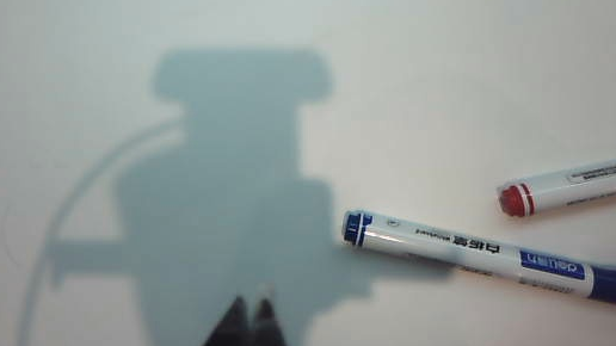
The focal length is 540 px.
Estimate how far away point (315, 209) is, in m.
0.269
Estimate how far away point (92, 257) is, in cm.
27.4
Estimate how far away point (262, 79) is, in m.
0.279
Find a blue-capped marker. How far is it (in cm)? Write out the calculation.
Location: (367, 229)
Opposite edges: (500, 275), (506, 245)
Size in pixels = sqrt((506 - 500)^2 + (275 - 245)^2) = 31 px
Physical size ≈ 1.4 cm
Distance = focal length * physical size / size in pixels = 540 * 1.4 / 31 = 24.4 cm
